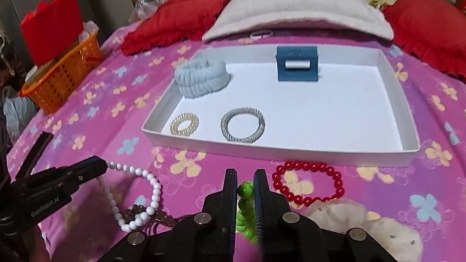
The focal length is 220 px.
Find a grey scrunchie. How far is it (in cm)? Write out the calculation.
Location: (198, 77)
Edges: (176, 84), (225, 68)
Apparent size = √((225 - 176)² + (84 - 68)²) = 52 px
True size ≈ 8.2 cm
Distance from the camera = focal length × true size / apparent size = 220 × 8.2 / 52 = 34.7 cm
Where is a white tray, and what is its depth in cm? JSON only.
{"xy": [352, 117], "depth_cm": 25.4}
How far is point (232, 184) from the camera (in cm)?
10.2
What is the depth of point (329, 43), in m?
0.396
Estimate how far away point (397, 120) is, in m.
0.229
